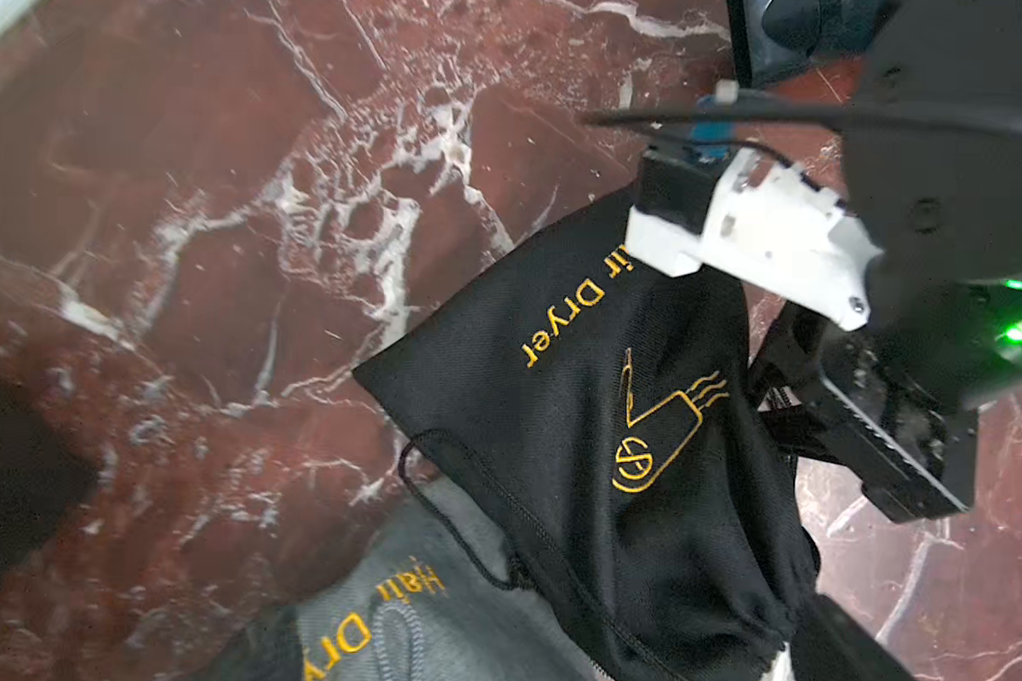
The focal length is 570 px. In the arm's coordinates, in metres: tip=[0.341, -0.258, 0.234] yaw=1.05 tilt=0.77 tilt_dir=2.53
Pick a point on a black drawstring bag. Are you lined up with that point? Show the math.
Black drawstring bag: pixel (567, 386)
Where the gripper would land, going straight down: (514, 542)
Error right in the picture ≈ 0.021 m
Error up in the picture ≈ 0.058 m
Picture right, in the arm's axes = (cos(yaw), sin(yaw)) = (cos(1.05), sin(1.05)) = (0.498, 0.867)
Picture up, in the arm's axes = (-sin(yaw), cos(yaw)) = (-0.867, 0.498)
Move = error right * picture right + error up * picture up = 0.021 * (0.498, 0.867) + 0.058 * (-0.867, 0.498) = (-0.040, 0.047) m
Goal = tip + move = (0.341, -0.258) + (-0.040, 0.047) = (0.301, -0.211) m
Distance to move = sqrt((-0.040)^2 + 0.047^2) = 0.062 m
Lined up (within 0.02 m)? 0.062 >= 0.02, so no
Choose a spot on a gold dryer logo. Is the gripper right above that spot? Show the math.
Gold dryer logo: pixel (663, 428)
Where the gripper would land, going straight down: (514, 542)
Error right in the picture ≈ 0.063 m
Error up in the picture ≈ 0.043 m
Picture right, in the arm's axes = (cos(yaw), sin(yaw)) = (cos(1.05), sin(1.05)) = (0.498, 0.867)
Picture up, in the arm's axes = (-sin(yaw), cos(yaw)) = (-0.867, 0.498)
Move = error right * picture right + error up * picture up = 0.063 * (0.498, 0.867) + 0.043 * (-0.867, 0.498) = (-0.006, 0.076) m
Goal = tip + move = (0.341, -0.258) + (-0.006, 0.076) = (0.335, -0.182) m
Distance to move = sqrt((-0.006)^2 + 0.076^2) = 0.076 m
Lined up (within 0.02 m)? 0.076 >= 0.02, so no
